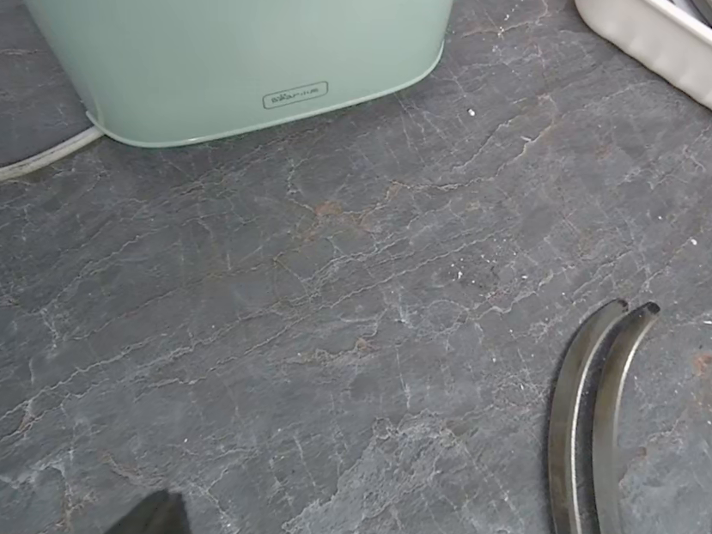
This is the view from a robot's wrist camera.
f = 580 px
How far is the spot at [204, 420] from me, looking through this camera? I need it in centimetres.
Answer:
Roughly 33.1 centimetres.
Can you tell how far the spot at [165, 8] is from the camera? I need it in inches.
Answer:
Roughly 10.2 inches.
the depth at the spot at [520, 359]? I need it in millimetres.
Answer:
Roughly 344 millimetres.
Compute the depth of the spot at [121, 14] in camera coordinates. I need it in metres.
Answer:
Roughly 0.259 metres.
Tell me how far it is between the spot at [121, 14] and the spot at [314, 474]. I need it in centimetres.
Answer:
Roughly 22.8 centimetres.
